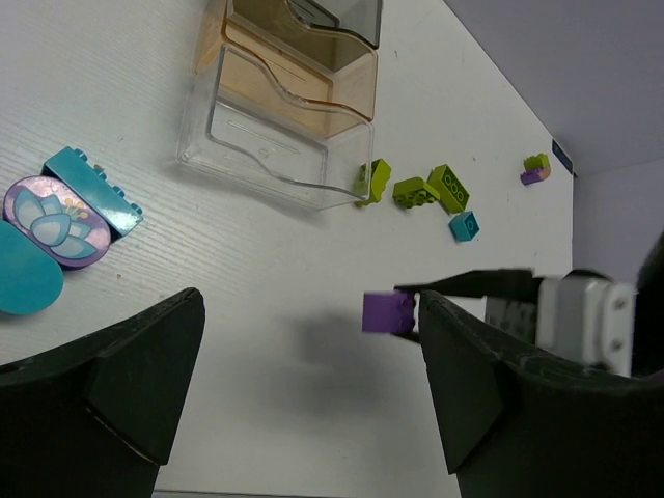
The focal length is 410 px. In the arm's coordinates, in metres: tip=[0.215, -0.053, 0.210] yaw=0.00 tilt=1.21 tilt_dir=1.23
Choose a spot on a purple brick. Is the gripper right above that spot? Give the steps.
Purple brick: at (388, 311)
Where the gripper would land: (137, 315)
Gap right in the picture ≈ 0.150 m
Gap up in the picture ≈ 0.004 m
Picture right, in the arm's axes = (cos(yaw), sin(yaw)) = (cos(0.00), sin(0.00)) = (1.000, 0.000)
Picture up, in the arm's axes = (-sin(yaw), cos(yaw)) = (0.000, 1.000)
Move = gap right × picture right + gap up × picture up = 0.150 × (1.000, 0.000) + 0.004 × (0.000, 1.000) = (0.150, 0.004) m
Target = tip + move = (0.215, -0.053) + (0.150, 0.004) = (0.365, -0.049) m
Length of the move = √(0.150² + 0.004²) = 0.150 m
Lined up (within 0.02 m)? 0.150 ≥ 0.02, so no
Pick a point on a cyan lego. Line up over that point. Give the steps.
Cyan lego: at (67, 165)
Where the gripper would land: (137, 315)
Gap right in the picture ≈ -0.060 m
Gap up in the picture ≈ 0.091 m
Picture right, in the arm's axes = (cos(yaw), sin(yaw)) = (cos(0.00), sin(0.00)) = (1.000, 0.000)
Picture up, in the arm's axes = (-sin(yaw), cos(yaw)) = (0.000, 1.000)
Move = gap right × picture right + gap up × picture up = -0.060 × (1.000, 0.000) + 0.091 × (0.000, 1.000) = (-0.060, 0.091) m
Target = tip + move = (0.215, -0.053) + (-0.060, 0.091) = (0.155, 0.038) m
Length of the move = √((-0.060)² + 0.091²) = 0.109 m
Lined up already (within 0.02 m)? 0.109 ≥ 0.02, so no
